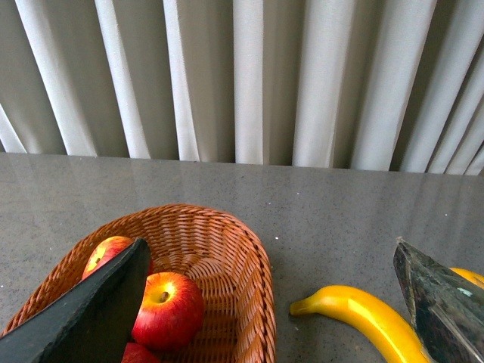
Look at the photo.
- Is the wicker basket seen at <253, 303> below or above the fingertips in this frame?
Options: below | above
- below
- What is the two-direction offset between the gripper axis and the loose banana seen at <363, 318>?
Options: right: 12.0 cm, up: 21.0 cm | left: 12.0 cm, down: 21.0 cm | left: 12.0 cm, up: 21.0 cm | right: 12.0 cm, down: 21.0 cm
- right: 12.0 cm, down: 21.0 cm
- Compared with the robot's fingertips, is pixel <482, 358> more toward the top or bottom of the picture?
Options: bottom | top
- bottom
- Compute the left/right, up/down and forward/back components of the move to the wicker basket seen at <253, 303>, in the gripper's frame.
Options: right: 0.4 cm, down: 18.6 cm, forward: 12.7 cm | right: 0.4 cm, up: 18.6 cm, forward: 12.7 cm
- right: 0.4 cm, down: 18.6 cm, forward: 12.7 cm
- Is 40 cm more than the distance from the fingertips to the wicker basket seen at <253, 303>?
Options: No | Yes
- Yes
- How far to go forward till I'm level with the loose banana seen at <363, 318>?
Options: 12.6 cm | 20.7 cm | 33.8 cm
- 12.6 cm
